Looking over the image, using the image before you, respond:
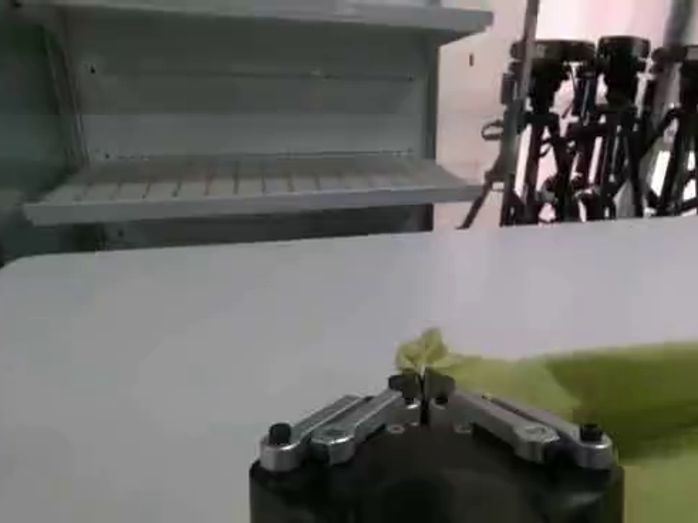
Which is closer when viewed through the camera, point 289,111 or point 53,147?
point 53,147

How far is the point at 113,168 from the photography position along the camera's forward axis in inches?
44.83

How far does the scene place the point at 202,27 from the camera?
1.150 m

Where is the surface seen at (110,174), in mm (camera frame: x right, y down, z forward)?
(-531, -196, 1103)

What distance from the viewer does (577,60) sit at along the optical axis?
3.436ft

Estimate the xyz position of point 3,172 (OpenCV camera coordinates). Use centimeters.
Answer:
(-58.5, -15.1, 85.3)

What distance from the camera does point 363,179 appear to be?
43.49 inches

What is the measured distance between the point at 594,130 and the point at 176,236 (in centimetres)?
114.7

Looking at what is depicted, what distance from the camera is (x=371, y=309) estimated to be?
40.6cm

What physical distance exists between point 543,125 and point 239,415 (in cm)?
117.2

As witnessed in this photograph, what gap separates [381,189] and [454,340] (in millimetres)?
707

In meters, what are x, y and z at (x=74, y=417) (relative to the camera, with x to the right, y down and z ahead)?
(-0.159, 0.091, 0.287)

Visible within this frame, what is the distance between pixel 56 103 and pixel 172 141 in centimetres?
24.7

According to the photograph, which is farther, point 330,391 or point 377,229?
point 377,229

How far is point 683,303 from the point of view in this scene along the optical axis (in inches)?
16.17

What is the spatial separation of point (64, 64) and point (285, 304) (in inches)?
40.67

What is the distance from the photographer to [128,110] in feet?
3.880

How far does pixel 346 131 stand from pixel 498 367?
1.150 meters

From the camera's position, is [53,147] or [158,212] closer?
[158,212]

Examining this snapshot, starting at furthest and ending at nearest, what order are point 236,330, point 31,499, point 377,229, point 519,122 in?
point 377,229 > point 519,122 > point 236,330 > point 31,499

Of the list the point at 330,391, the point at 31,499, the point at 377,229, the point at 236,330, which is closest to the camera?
the point at 31,499

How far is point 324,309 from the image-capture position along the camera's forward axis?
407 mm

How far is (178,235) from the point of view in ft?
4.185
